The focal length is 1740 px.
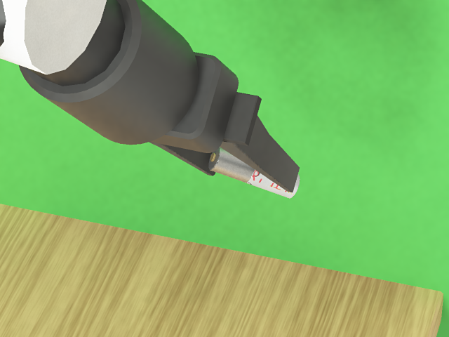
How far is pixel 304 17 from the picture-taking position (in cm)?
112.1

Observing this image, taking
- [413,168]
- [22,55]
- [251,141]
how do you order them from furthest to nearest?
[413,168], [251,141], [22,55]

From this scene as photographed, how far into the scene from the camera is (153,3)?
115.0 centimetres

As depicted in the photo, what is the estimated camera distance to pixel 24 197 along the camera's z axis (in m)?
1.306

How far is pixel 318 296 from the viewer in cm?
123.8

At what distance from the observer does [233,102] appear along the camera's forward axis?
825 millimetres

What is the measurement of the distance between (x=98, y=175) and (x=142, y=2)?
0.514 m

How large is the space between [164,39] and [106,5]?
1.88 inches

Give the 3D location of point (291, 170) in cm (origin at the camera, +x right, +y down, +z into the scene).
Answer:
(3.6, 0.1, 93.4)

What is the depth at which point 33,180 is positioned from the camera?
1291mm

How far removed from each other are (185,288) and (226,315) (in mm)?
40

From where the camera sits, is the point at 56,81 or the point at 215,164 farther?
the point at 215,164

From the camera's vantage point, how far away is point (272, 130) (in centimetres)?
119.0

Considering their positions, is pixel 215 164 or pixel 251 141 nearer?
pixel 251 141

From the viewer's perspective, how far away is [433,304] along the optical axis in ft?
4.036

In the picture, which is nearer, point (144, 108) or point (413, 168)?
point (144, 108)

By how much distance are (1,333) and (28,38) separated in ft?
1.922

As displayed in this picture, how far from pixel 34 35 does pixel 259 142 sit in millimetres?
235

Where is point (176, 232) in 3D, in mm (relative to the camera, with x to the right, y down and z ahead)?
(-35, 47, 1281)

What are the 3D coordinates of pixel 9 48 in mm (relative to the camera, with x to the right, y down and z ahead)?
(-82, -46, 666)

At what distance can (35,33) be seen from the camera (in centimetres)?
66.2

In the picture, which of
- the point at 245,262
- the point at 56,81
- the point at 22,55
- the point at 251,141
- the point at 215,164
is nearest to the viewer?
the point at 22,55

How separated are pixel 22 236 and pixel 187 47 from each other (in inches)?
20.39
